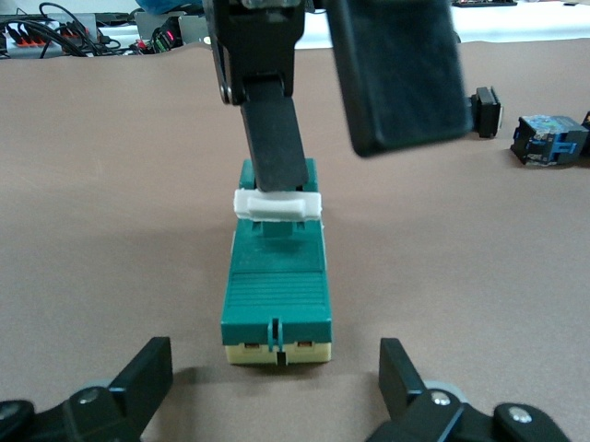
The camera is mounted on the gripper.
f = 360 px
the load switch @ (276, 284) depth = 15.1 cm
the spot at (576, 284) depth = 18.7 cm
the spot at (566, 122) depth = 28.9 cm
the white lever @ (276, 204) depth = 15.7 cm
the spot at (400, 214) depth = 24.1 cm
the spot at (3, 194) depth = 26.8 cm
